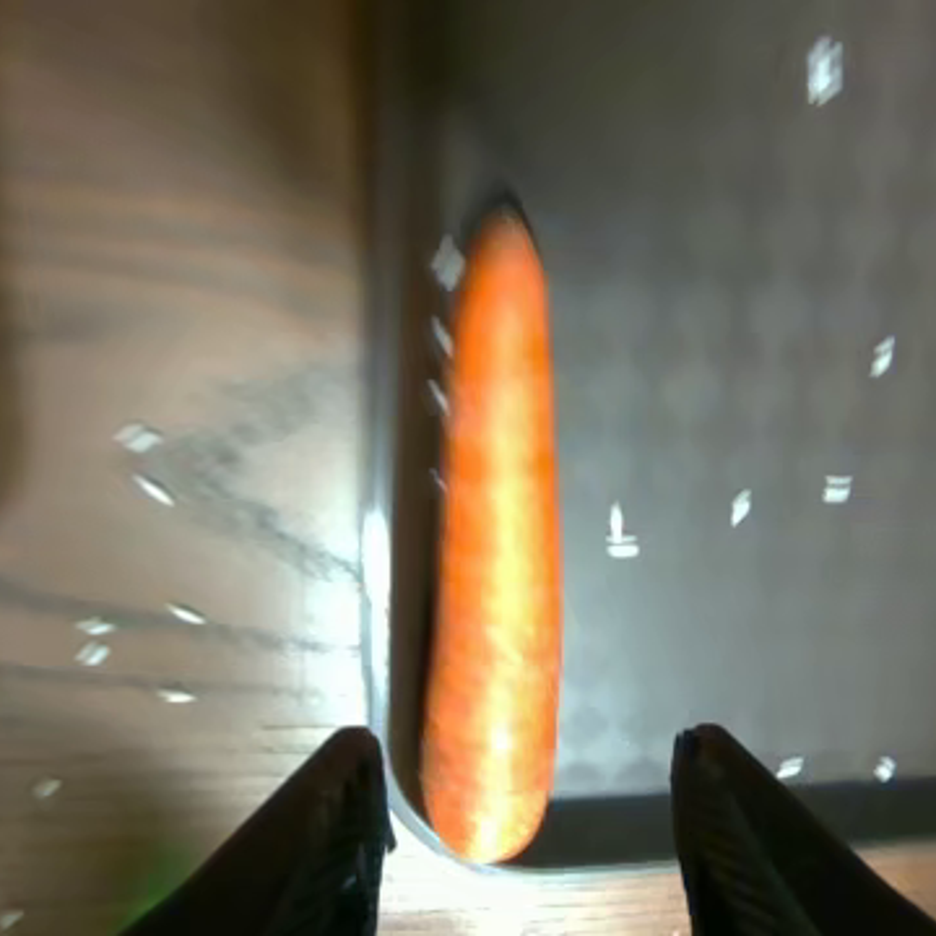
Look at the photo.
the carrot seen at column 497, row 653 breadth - 0.9 inches
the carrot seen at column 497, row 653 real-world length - 5.2 inches
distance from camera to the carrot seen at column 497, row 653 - 6.7 inches
